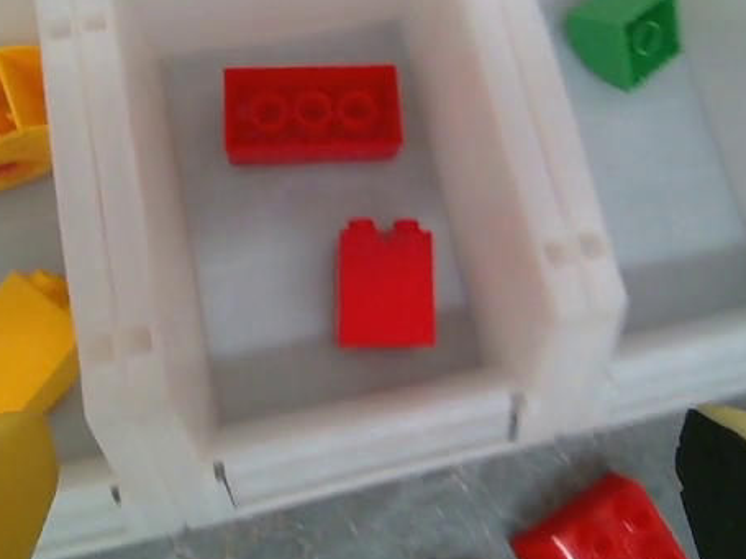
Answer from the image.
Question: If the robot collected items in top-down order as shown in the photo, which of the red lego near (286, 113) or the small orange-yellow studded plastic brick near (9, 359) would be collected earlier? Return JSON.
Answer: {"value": "the red lego"}

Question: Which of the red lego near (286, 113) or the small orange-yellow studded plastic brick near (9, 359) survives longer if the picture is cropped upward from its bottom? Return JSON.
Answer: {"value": "the red lego"}

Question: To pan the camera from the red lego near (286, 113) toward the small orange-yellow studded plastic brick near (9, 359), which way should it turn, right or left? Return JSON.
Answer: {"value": "left"}

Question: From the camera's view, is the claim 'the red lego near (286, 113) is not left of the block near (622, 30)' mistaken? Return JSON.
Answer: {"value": "yes"}

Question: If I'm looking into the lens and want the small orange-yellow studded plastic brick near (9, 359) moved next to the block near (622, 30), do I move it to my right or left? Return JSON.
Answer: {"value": "left"}

